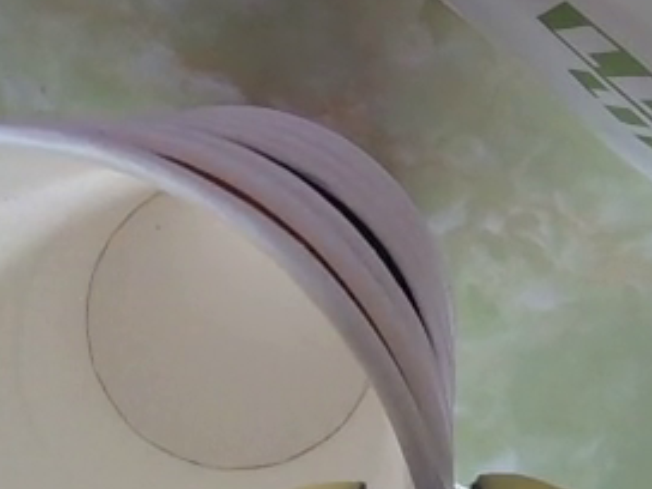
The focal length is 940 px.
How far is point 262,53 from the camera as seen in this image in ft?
0.959

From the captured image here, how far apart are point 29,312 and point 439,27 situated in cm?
15.9

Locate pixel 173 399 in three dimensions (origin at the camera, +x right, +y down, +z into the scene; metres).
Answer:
(-0.033, 0.033, 0.212)

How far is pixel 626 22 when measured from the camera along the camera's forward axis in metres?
0.130

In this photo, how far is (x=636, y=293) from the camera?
294mm

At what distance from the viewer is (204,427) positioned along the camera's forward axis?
21.2 centimetres

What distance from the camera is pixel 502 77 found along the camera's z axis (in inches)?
11.27

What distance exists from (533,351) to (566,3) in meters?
0.174

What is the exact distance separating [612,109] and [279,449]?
10.2 centimetres

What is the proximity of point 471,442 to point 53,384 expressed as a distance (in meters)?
0.158

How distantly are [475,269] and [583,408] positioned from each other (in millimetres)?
58

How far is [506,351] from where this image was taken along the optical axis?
0.302 meters

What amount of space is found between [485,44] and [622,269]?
84 millimetres

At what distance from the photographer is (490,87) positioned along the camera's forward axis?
28.7 cm

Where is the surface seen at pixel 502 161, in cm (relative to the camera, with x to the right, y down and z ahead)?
(5.6, -2.6, 29.1)

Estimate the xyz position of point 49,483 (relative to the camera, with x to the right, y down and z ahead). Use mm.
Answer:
(-51, 44, 182)

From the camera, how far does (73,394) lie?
7.77 inches

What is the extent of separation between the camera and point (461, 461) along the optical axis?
0.309 m
